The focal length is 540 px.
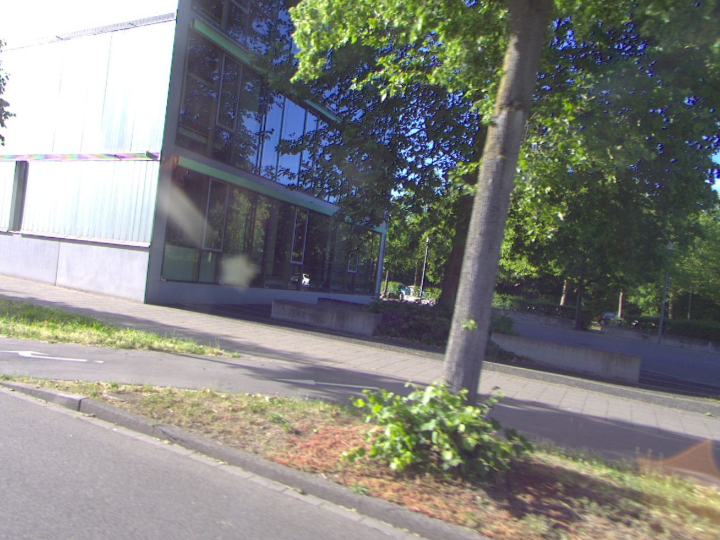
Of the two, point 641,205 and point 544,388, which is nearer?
point 544,388

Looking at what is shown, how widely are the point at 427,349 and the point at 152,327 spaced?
5985mm

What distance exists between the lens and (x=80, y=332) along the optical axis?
879cm

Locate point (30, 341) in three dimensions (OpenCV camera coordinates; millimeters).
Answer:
(-5030, 1048, 7804)

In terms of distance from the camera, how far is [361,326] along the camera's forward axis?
1357 cm

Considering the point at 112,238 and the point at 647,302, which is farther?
the point at 647,302

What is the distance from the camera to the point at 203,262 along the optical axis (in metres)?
16.1

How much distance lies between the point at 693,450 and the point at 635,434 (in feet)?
1.90

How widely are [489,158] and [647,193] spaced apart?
14.6m

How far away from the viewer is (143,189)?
1413cm

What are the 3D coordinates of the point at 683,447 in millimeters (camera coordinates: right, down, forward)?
(3719, 1988, 6716)

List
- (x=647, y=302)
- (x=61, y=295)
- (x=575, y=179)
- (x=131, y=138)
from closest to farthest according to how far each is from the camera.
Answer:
(x=575, y=179)
(x=61, y=295)
(x=131, y=138)
(x=647, y=302)

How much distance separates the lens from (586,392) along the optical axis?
930 centimetres

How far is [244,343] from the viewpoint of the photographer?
9.77m

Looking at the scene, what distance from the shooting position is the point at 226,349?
907cm

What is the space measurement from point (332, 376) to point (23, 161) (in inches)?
558

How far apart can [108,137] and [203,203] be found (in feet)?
10.4

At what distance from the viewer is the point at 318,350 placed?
393 inches

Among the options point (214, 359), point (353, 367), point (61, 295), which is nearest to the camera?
point (214, 359)

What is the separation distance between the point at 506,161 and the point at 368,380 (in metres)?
4.20

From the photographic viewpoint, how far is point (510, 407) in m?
7.58

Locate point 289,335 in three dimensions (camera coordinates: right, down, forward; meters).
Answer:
(-1.52, 1.34, 11.44)

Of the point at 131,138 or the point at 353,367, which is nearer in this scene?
the point at 353,367
